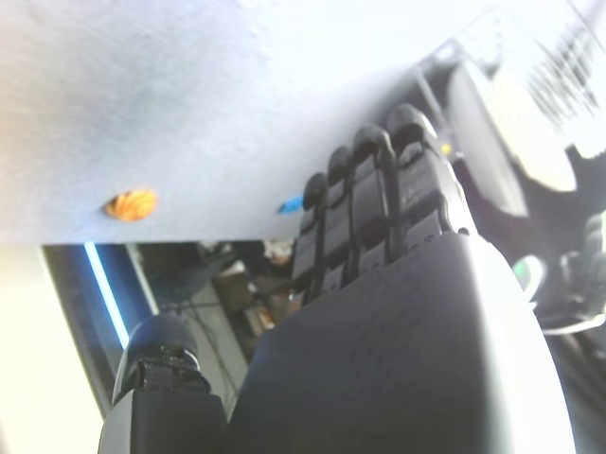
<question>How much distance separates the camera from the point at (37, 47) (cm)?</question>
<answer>roughly 13.8 cm</answer>
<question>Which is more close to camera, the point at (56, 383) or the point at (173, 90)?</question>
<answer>the point at (173, 90)</answer>
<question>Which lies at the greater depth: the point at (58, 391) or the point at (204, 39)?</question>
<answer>the point at (58, 391)</answer>
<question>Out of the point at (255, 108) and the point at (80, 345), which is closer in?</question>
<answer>the point at (255, 108)</answer>
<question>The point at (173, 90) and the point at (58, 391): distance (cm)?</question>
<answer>roughly 44.8 cm</answer>
